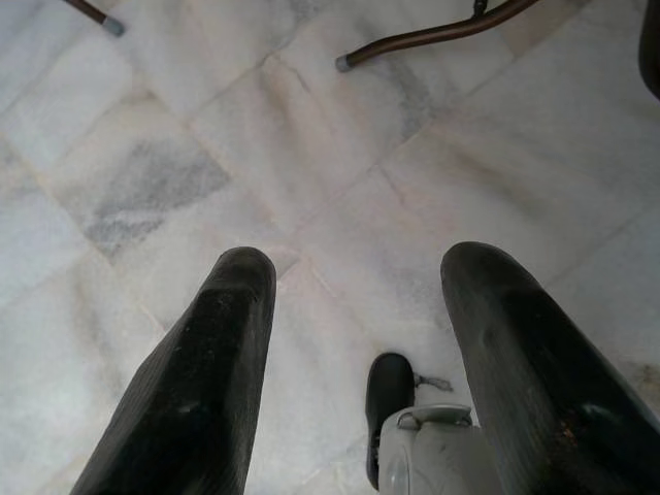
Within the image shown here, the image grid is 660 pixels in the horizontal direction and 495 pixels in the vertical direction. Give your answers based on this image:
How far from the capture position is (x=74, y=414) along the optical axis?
2.157ft

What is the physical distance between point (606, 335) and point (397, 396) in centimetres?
32.3

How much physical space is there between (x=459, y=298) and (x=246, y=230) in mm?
606

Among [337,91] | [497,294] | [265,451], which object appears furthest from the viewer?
[337,91]

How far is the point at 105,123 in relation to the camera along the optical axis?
0.720 meters

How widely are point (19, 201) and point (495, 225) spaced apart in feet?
2.560

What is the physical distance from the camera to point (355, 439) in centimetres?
62.1

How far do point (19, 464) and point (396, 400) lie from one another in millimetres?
585

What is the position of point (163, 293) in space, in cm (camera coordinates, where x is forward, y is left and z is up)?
(67.1, 26.7, -7.2)

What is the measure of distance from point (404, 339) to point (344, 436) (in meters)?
0.166

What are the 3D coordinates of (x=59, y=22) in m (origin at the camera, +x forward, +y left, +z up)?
(0.760, 0.489, 0.404)

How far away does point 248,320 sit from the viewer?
0.224 feet

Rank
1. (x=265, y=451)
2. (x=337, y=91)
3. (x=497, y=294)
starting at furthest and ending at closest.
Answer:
(x=337, y=91) > (x=265, y=451) > (x=497, y=294)

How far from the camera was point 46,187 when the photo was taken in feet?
2.340

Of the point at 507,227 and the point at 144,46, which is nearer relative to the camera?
the point at 507,227

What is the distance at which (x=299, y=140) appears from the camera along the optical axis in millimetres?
690

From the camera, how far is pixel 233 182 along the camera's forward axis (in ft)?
2.255

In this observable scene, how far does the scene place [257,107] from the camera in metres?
0.704

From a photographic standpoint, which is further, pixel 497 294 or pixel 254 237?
pixel 254 237

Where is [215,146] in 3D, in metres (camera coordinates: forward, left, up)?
(0.698, 0.193, 0.165)

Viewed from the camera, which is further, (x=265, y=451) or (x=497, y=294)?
(x=265, y=451)

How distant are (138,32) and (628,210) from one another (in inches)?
33.71

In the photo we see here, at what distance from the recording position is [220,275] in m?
0.080
